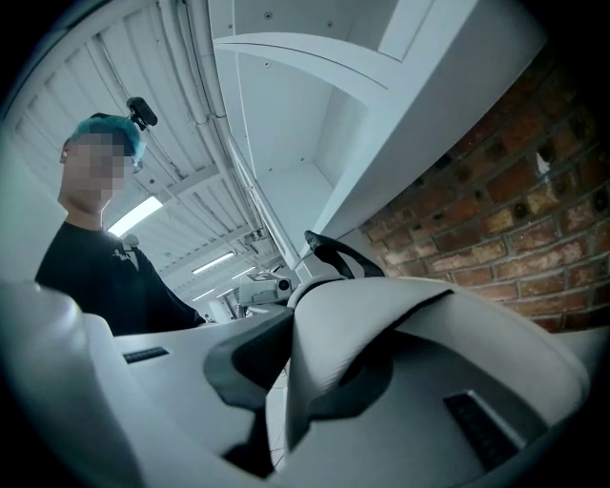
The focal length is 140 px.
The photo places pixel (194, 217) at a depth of 2.2 m.
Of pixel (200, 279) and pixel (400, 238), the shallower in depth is pixel (400, 238).
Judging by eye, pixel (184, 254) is 2.8 m from the camera.
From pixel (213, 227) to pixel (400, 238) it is 3.2 m.
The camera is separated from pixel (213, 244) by 3.1 m.
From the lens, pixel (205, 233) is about 2.7 m away.
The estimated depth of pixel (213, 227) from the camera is 2.7 m.
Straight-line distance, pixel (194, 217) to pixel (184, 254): 1.3 m.
